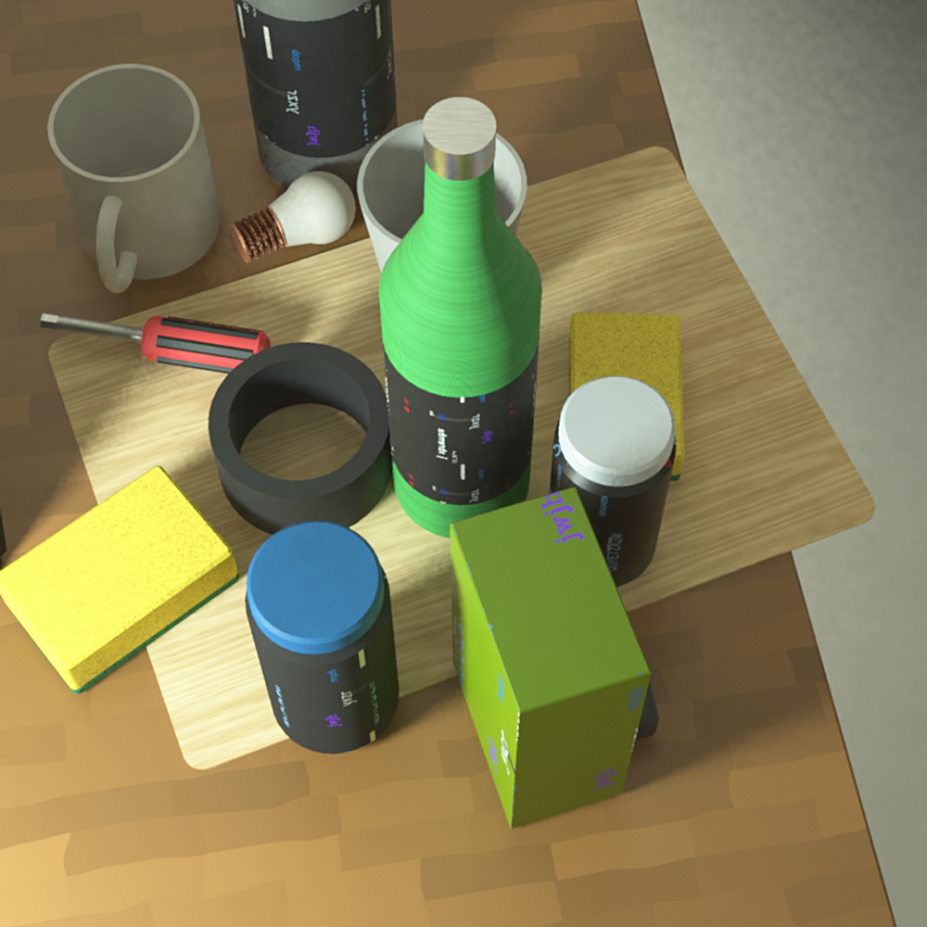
**Question:** Give me the range from the camera to the jar located at (323, 635). Report lengths in cm. A rough figure will do. Just the number.
**Answer:** 77

**Question:** Depth estimate for the bulb located at (298, 217), please. Report lengths in cm. A rough figure will do. Just the number.
**Answer:** 102

**Question:** From where the camera is, is the screwdriver located at (174, 339) the more distant one compared to the spot at (498, 420)?
**Answer:** yep

**Question:** I want to know how far the spot at (353, 413) is from the camera. Report lengths in cm. A rough figure will do. Just the number.
**Answer:** 99

**Question:** Guess how far the spot at (47, 750) is from the lens. Report lengths in cm. A rough figure will do. Just the number.
**Answer:** 90

